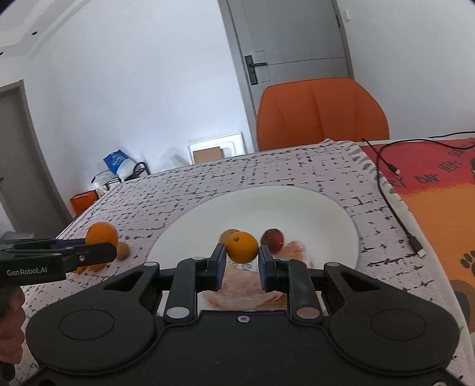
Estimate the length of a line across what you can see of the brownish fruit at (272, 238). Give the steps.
Physical span ≈ 2.3 cm
Edge pixels: (264, 232), (282, 247)
Apparent span = √((282 - 264)² + (247 - 232)²) = 23 px
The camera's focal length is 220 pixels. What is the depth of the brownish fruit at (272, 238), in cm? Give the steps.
Distance from the camera = focal length · physical span / apparent span = 220 · 2.3 / 23 = 22.0 cm
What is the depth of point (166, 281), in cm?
8.5
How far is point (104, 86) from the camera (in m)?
1.570
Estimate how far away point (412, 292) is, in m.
0.135
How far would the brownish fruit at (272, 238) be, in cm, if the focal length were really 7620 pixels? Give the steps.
Distance from the camera = focal length · physical span / apparent span = 7620 · 2.3 / 23 = 762.0 cm
